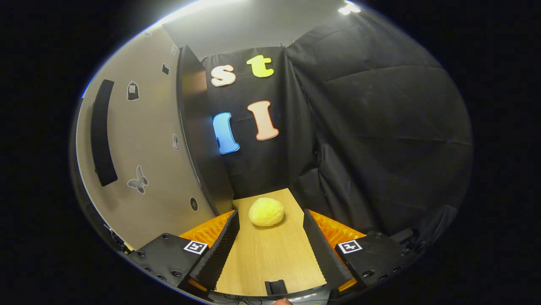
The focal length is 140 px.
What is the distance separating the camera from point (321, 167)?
0.737m

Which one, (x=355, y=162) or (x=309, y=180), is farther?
(x=309, y=180)

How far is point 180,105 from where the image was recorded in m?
0.290

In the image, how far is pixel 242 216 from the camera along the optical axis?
0.569 meters

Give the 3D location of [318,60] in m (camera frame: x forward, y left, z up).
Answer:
(0.530, -0.259, 0.594)

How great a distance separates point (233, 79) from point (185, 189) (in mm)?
803

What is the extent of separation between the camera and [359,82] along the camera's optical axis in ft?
1.314

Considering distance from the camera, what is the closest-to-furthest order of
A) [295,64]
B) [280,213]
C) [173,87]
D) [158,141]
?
1. [158,141]
2. [173,87]
3. [280,213]
4. [295,64]

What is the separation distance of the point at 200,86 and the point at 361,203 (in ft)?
3.179

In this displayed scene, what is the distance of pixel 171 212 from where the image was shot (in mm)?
183

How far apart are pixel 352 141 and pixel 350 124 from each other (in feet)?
0.294

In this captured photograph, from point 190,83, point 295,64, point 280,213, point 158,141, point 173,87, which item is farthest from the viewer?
point 295,64

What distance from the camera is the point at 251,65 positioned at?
728mm

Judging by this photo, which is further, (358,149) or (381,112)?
(358,149)

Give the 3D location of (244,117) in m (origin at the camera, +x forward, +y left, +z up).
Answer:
(0.780, 0.164, 0.259)

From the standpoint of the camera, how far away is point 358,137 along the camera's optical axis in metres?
0.507

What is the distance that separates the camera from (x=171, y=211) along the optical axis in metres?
0.183

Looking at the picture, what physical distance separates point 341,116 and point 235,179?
72.9 cm

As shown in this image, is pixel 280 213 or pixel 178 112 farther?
pixel 280 213

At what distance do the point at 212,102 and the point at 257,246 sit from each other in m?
0.878

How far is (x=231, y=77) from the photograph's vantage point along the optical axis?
0.723m

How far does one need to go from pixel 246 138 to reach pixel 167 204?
25.91 inches

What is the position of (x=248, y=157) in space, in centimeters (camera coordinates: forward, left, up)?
(81.5, 14.1, -1.2)
